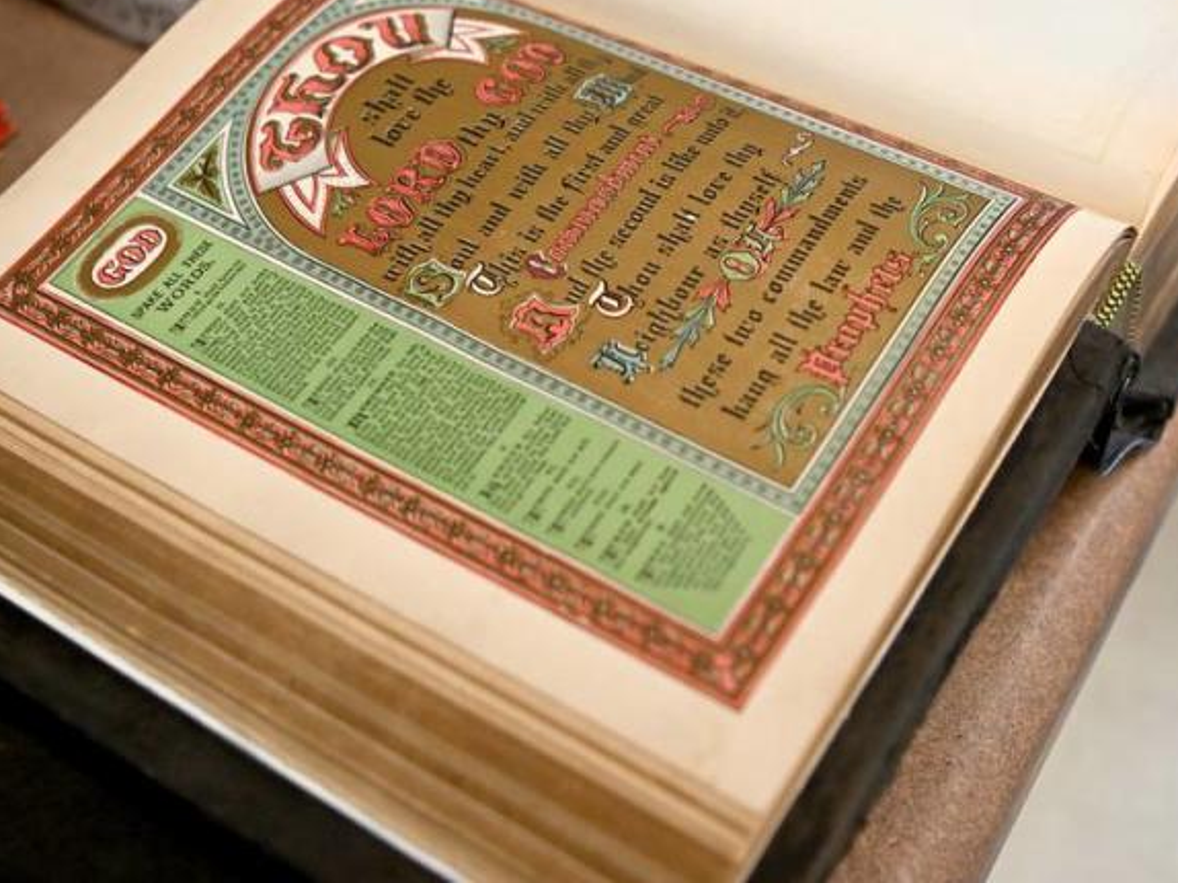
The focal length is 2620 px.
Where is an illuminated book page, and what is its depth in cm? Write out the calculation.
Location: (532, 339)
Edges: (9, 196), (984, 473)
Size in pixels = √((984 - 9)² + (473 - 196)²) = 1014 px
Physical size ≈ 29.4 cm
Distance = focal length · physical size / size in pixels = 2620 · 29.4 / 1014 = 76.0 cm
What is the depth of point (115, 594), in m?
0.726
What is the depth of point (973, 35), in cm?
87.4
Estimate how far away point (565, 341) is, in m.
0.755
